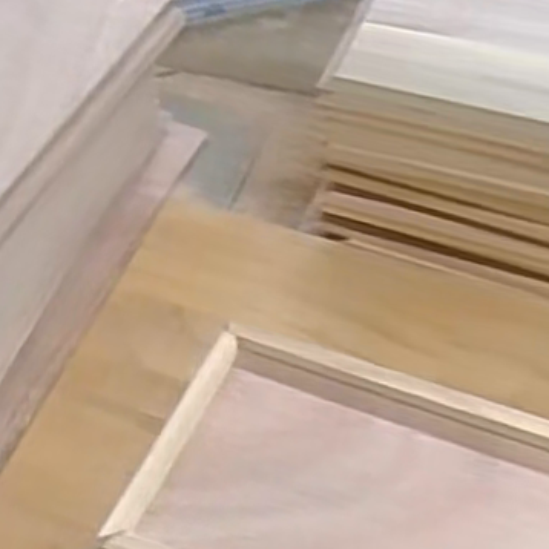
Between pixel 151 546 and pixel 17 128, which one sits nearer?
pixel 151 546

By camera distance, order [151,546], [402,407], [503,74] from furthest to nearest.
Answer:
[503,74]
[402,407]
[151,546]

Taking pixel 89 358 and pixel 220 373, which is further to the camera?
pixel 89 358

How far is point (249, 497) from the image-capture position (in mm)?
347

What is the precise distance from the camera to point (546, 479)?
1.139 feet

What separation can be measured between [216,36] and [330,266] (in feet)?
0.708

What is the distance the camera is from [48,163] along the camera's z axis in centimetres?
44.8

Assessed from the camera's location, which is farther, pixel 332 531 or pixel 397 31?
pixel 397 31

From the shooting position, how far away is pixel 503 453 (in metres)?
0.354

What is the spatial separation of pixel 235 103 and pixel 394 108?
20.0cm

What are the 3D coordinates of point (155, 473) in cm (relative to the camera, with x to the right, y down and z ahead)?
(-4.3, 7.1, 35.3)

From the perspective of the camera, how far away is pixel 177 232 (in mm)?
539

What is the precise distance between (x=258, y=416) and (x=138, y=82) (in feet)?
0.682

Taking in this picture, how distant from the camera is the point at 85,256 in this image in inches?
20.53

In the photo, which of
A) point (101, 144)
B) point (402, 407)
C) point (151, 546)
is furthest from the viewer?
point (101, 144)

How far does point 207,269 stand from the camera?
0.527 metres

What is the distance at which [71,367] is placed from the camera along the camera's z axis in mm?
495

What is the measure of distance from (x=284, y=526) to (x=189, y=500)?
0.117 feet

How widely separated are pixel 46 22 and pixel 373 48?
0.541ft

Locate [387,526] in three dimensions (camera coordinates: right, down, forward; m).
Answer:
(0.039, 0.086, 0.338)

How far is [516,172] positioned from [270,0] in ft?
0.897

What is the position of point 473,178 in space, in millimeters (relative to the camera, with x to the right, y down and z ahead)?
(94, -45, 473)

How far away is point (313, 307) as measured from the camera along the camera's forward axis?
1.700ft
